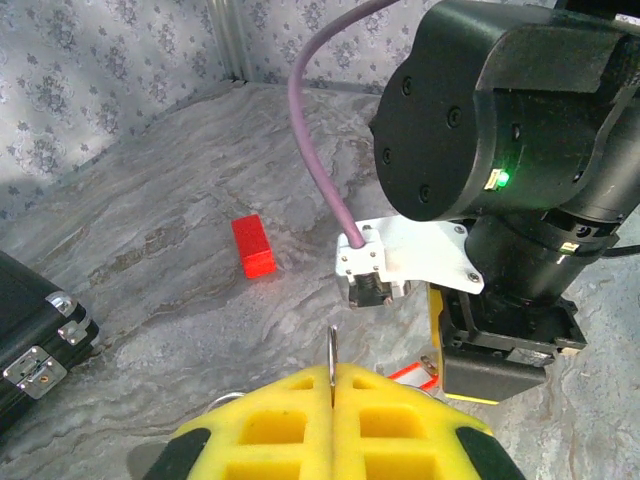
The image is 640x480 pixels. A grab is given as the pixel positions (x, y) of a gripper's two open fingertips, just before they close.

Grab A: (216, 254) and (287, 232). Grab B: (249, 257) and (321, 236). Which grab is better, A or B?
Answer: A

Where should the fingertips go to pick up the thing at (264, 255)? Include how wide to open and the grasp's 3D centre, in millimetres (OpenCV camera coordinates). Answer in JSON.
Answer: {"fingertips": [[230, 258], [278, 244]], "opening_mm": 51, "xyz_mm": [-72, 11, 402]}

